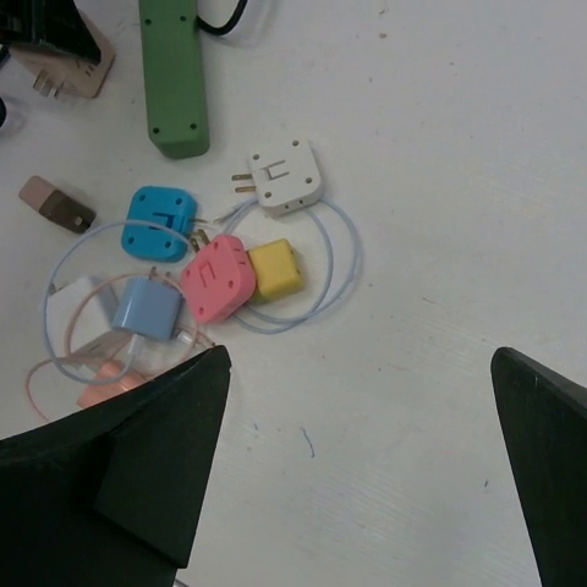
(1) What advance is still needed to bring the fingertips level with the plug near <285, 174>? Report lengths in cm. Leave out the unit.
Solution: 25.8
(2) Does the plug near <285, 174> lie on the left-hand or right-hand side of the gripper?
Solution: left
